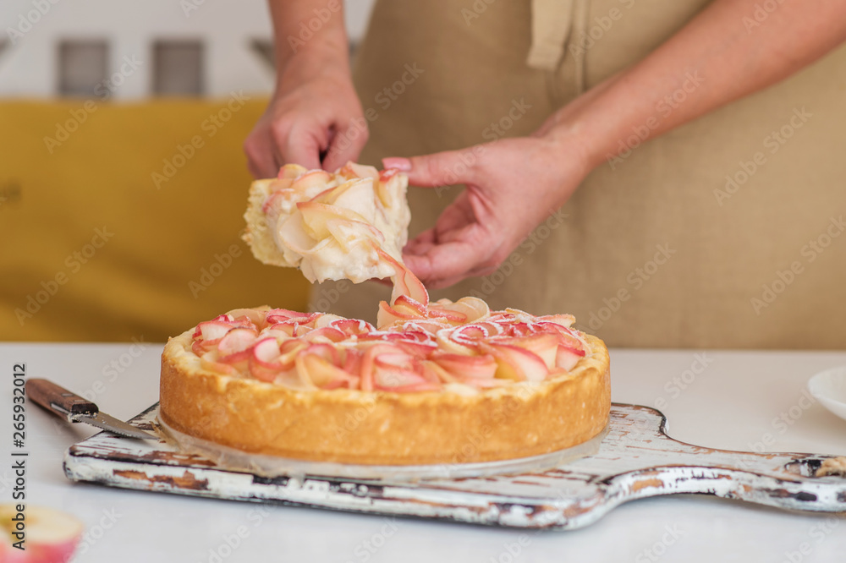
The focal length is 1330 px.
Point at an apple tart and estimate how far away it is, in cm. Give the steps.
Location: (382, 364)
Edges: (169, 341), (609, 398)
Span in pixels = √((609 - 169)² + (398 - 341)²) = 444 px
True span ≈ 24.8 cm
Depth = focal length × true span / span in pixels = 1330 × 24.8 / 444 = 74.3 cm
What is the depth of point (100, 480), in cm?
72.2
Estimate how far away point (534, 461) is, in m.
0.73
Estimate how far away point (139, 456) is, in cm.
72.6
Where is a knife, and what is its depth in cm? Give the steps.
Location: (79, 409)
Edges: (26, 385), (158, 438)
Span in pixels = √((158 - 26)² + (438 - 385)²) = 142 px
True span ≈ 8.7 cm
Depth = focal length × true span / span in pixels = 1330 × 8.7 / 142 = 81.5 cm
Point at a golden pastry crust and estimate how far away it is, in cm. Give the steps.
Location: (386, 413)
Edges: (159, 410), (606, 420)
Span in pixels = √((606 - 159)² + (420 - 410)²) = 447 px
True span ≈ 24.1 cm
Depth = focal length × true span / span in pixels = 1330 × 24.1 / 447 = 71.7 cm
